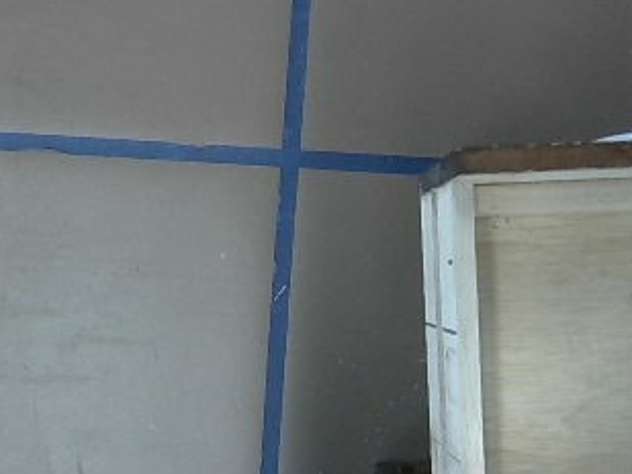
Would you say the spot at <416, 454> sits under 20 cm away from the camera? Format: JSON
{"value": false}
Estimate depth: the spot at <219, 346>. [centimeters] Format: JSON
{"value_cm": 51.6}
Could you work out the distance between the spot at <164, 95> and the spot at <150, 278>? [centimeters] Format: JSON
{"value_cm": 9.8}
Could you tell me how far apart the spot at <219, 346> and the spot at <93, 295> really are? [centimeters] Format: JSON
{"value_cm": 7.4}
How far away does the spot at <150, 278> sit from the point where this was shot? [centimeters] Format: JSON
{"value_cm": 51.3}
